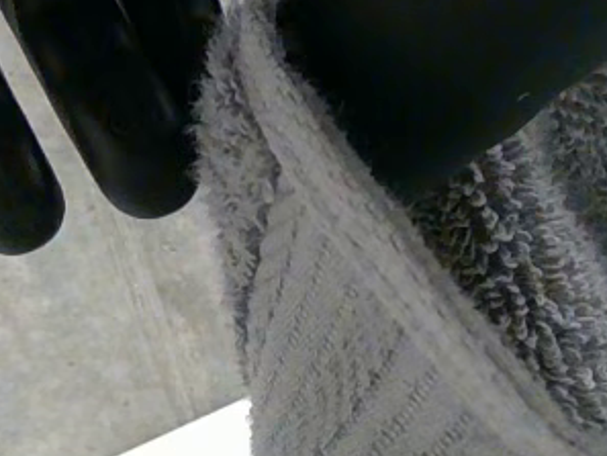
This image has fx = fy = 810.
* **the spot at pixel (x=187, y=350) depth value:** 0.694 metres
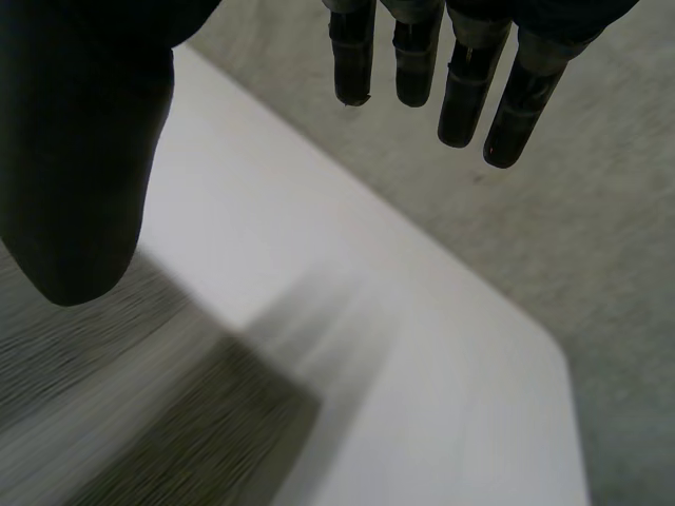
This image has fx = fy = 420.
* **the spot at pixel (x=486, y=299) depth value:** 0.555 metres
